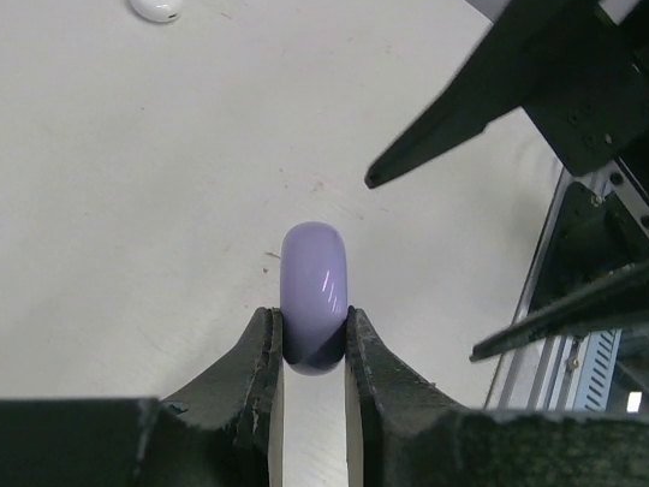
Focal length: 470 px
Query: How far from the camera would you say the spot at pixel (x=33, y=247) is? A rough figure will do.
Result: 0.34 m
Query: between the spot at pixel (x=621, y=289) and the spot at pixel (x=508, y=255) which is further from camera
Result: the spot at pixel (x=508, y=255)
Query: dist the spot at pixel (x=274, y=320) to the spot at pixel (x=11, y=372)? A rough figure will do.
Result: 0.27 m
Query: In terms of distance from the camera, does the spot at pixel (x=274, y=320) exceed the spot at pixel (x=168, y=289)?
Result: no
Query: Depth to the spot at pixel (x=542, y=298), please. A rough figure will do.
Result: 0.49 m
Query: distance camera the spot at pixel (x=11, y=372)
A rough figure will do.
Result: 0.30 m
